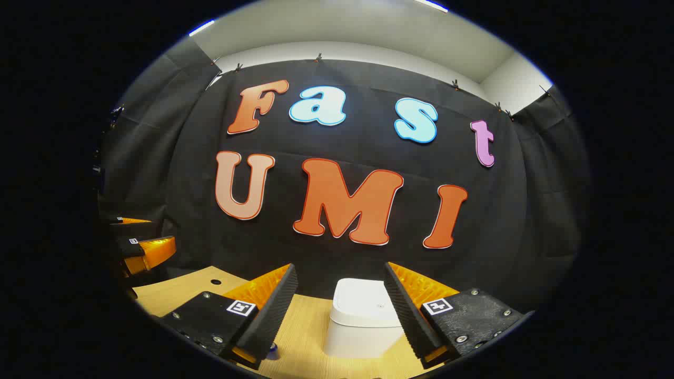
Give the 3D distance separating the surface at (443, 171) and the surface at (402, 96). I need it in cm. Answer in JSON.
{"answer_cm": 37.5}
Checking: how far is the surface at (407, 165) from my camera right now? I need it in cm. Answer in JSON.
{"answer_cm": 51.8}
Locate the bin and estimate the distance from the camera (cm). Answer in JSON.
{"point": [364, 316], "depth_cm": 22.3}
